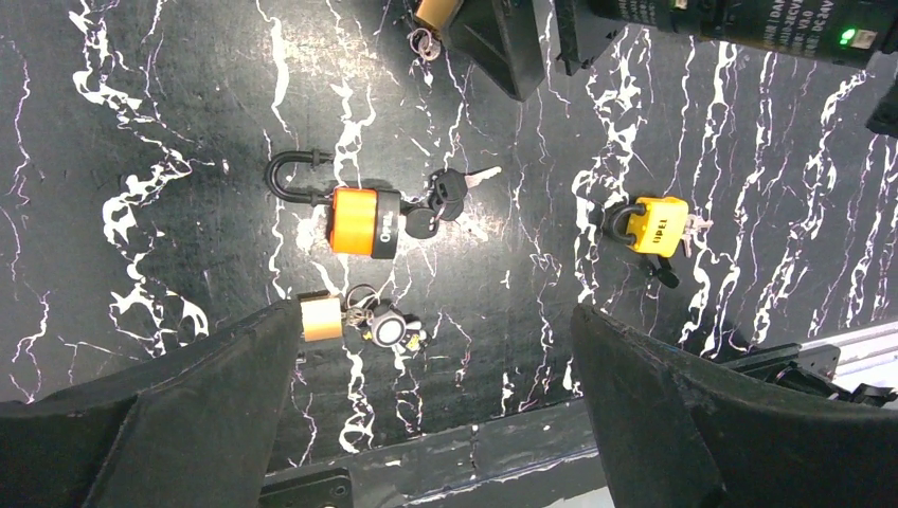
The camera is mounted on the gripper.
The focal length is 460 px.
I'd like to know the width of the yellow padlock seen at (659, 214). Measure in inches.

roughly 2.4 in

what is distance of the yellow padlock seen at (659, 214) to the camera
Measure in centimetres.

The camera is 37.0 cm from the yellow padlock seen at (659, 214).

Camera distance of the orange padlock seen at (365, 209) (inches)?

Somewhere near 11.4 in.

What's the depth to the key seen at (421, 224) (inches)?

It's 12.3 in away.

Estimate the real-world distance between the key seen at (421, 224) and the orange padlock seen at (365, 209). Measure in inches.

My estimate is 1.7 in.

